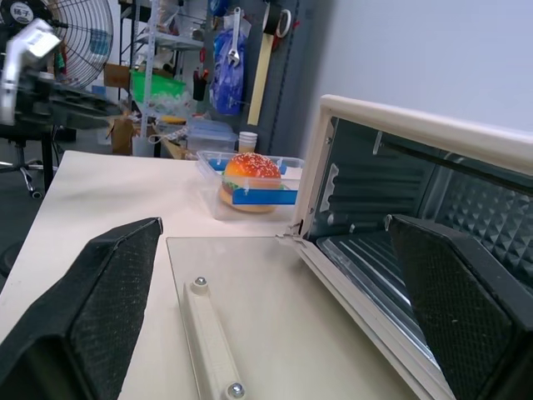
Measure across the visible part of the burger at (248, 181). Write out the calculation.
True size: about 7.8 cm
Edge pixels: (223, 176), (277, 188)
Size in pixels = sqrt((277 - 223)^2 + (188 - 176)^2) = 55 px
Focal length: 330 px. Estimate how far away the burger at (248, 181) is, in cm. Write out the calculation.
Distance from the camera = focal length * true size / size in pixels = 330 * 7.8 / 55 = 46.8 cm
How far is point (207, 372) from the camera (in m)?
0.22
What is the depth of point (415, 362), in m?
0.23
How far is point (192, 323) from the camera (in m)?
0.27
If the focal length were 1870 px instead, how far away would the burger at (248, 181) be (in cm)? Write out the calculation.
Distance from the camera = focal length * true size / size in pixels = 1870 * 7.8 / 55 = 265.2 cm
